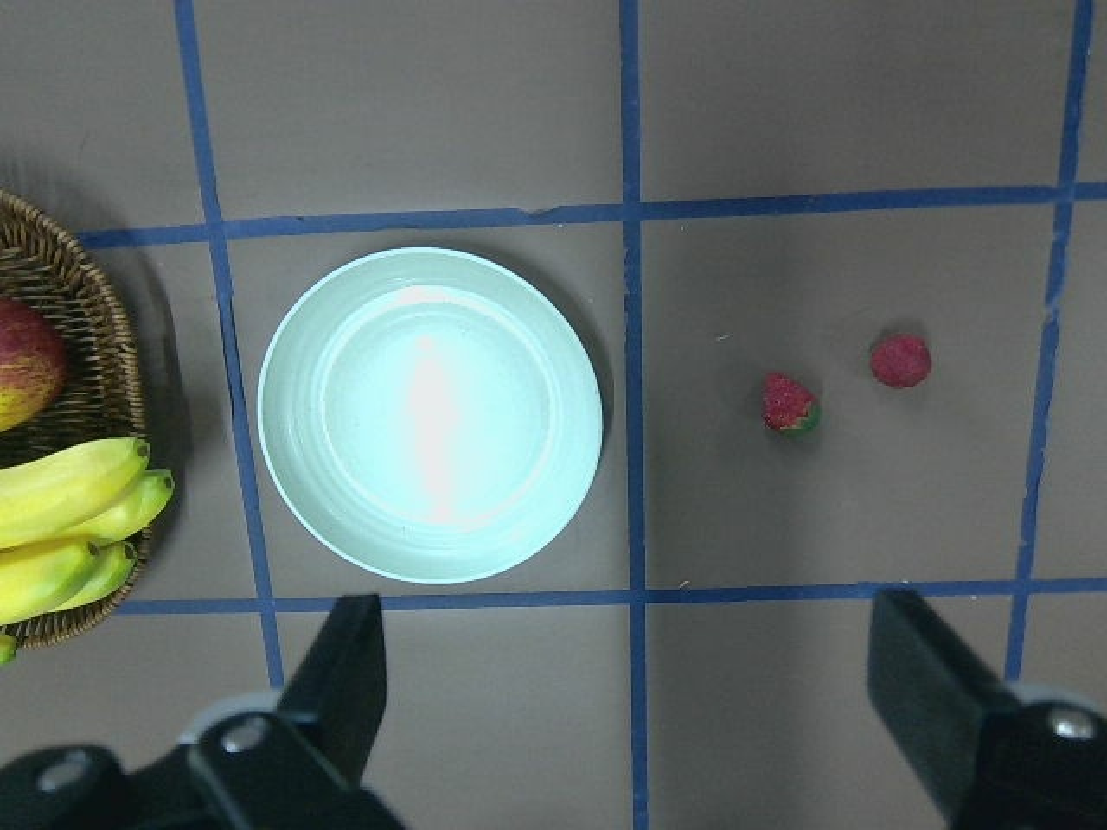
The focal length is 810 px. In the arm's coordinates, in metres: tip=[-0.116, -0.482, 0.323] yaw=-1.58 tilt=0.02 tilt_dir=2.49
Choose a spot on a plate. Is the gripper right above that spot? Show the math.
Plate: pixel (433, 414)
Where the gripper would land: (606, 356)
Offset right in the picture ≈ -0.102 m
Offset up in the picture ≈ -0.032 m
Picture right, in the arm's axes = (cos(yaw), sin(yaw)) = (cos(-1.58), sin(-1.58)) = (-0.009, -1.000)
Picture up, in the arm's axes = (-sin(yaw), cos(yaw)) = (1.000, -0.009)
Move = offset right × picture right + offset up × picture up = -0.102 × (-0.009, -1.000) + (-0.032) × (1.000, -0.009) = (-0.031, 0.102) m
Target = tip + move = (-0.116, -0.482) + (-0.031, 0.102) = (-0.147, -0.380) m
Distance to move = √((-0.031)² + 0.102²) = 0.107 m
Lined up (within 0.02 m)? 0.107 ≥ 0.02, so no
